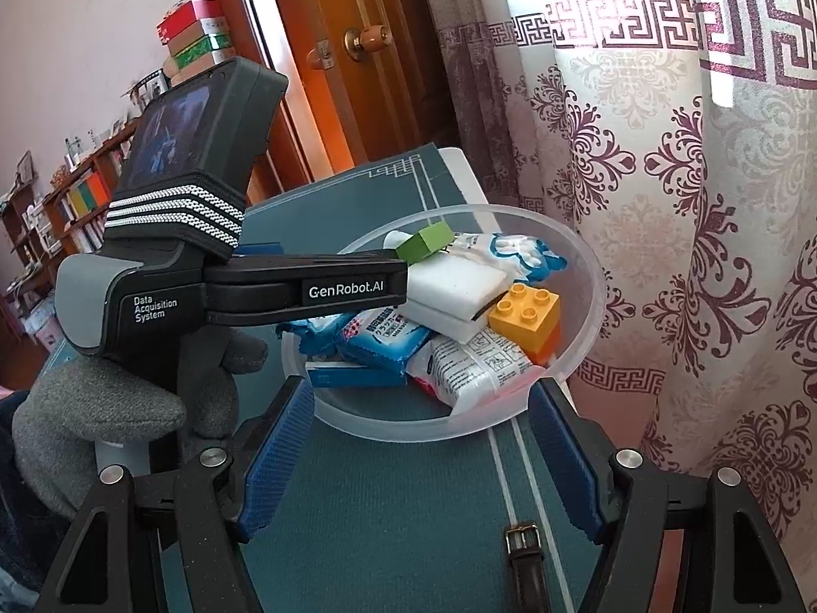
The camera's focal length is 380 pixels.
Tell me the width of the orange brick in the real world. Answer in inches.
1.4
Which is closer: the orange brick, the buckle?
buckle
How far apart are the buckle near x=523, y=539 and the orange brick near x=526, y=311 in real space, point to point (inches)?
4.8
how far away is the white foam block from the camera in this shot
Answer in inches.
8.1
